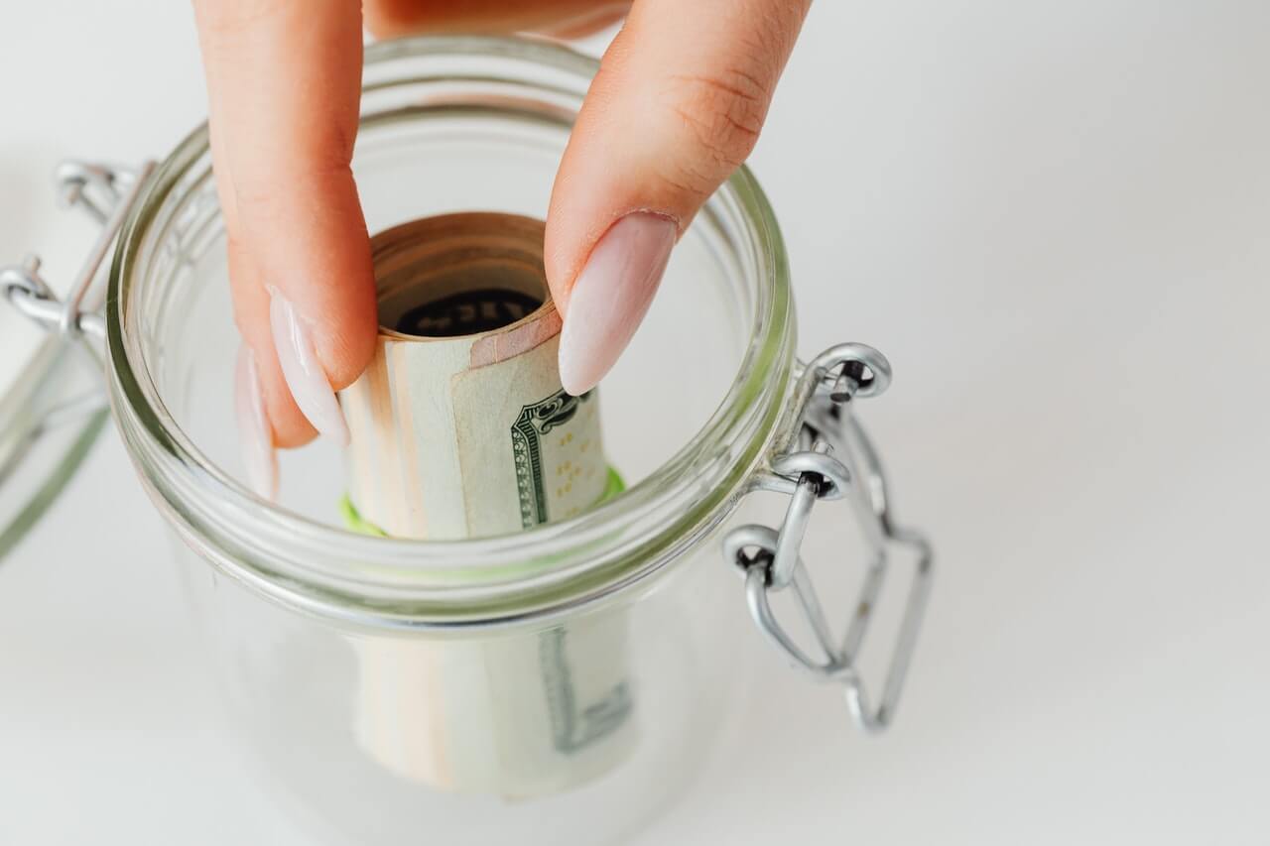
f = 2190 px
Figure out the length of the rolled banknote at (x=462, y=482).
7.8 cm
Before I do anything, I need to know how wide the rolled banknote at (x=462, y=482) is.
3.2 cm
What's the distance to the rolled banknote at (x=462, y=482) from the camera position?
28.6 cm
